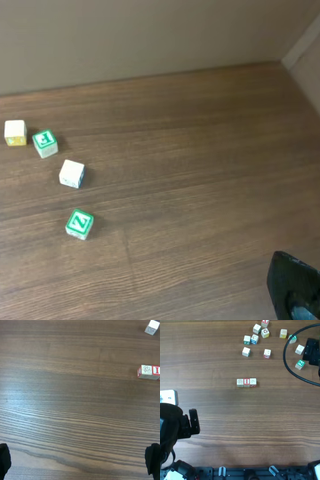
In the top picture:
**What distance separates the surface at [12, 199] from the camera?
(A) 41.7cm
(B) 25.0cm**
(A)

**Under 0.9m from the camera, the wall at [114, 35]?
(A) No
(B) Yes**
(B)

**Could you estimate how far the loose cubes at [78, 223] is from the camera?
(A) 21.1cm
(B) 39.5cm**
(B)

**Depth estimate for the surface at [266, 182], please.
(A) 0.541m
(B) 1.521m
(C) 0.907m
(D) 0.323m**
(A)

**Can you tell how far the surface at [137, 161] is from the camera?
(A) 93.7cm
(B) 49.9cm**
(B)

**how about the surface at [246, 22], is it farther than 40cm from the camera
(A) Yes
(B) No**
(A)

